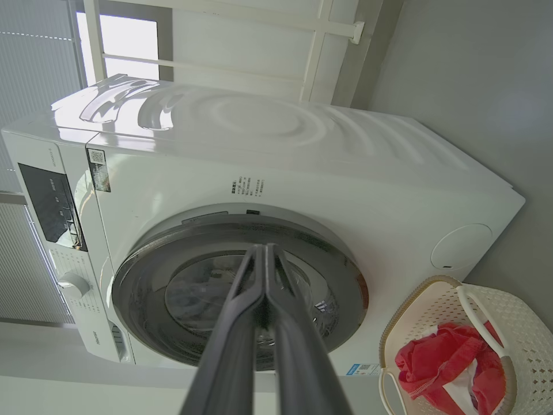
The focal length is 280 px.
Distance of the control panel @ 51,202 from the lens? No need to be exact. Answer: 0.42 m
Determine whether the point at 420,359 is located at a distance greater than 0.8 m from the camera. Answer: no
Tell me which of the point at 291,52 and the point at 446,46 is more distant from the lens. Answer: the point at 291,52
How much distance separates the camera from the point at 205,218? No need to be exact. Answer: 0.41 m
